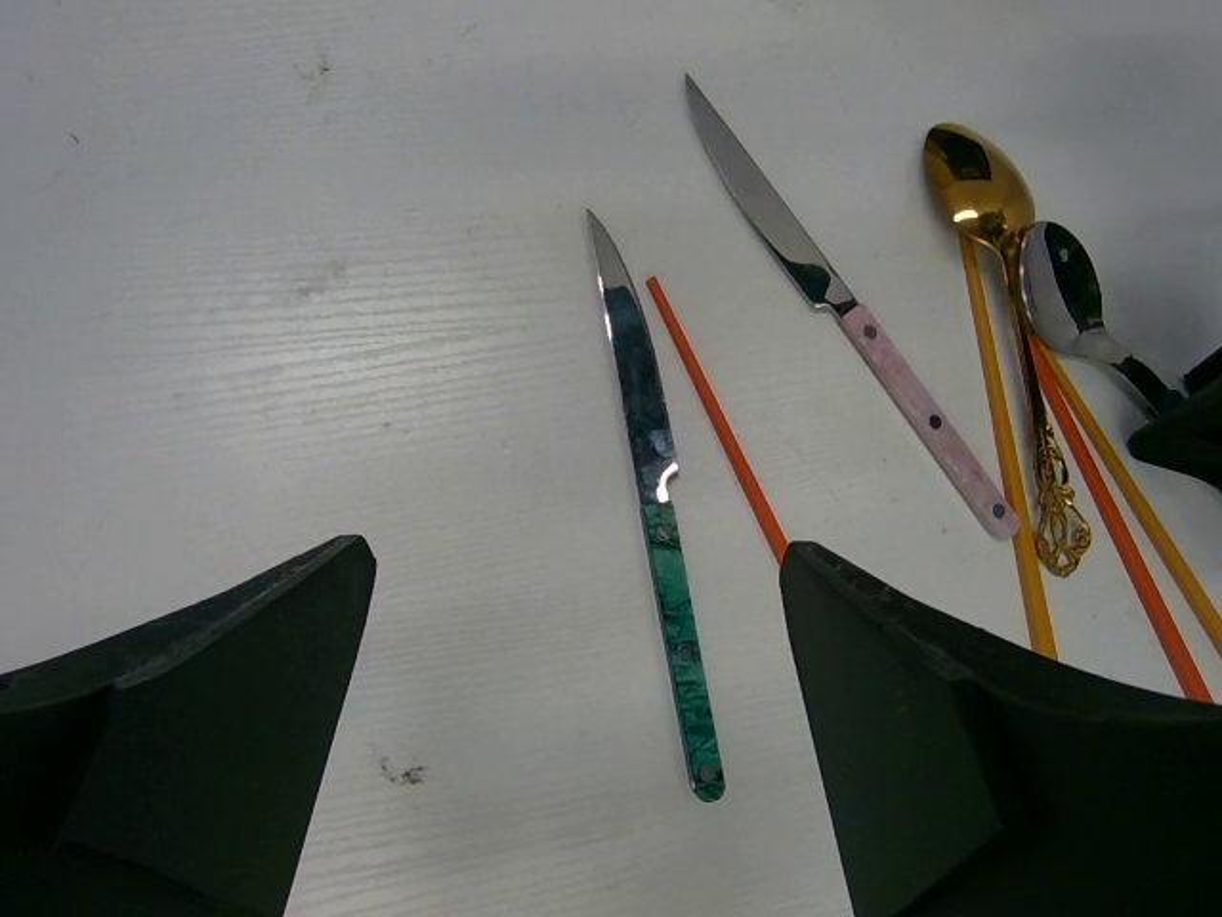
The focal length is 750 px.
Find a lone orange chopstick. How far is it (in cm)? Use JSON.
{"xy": [716, 419], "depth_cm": 29.9}
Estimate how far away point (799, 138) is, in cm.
31.7
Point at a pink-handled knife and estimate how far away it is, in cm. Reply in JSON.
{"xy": [841, 308], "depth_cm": 31.0}
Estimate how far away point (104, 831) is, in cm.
7.1
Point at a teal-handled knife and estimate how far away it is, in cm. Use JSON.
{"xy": [659, 518], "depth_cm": 28.9}
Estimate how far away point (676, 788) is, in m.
0.285
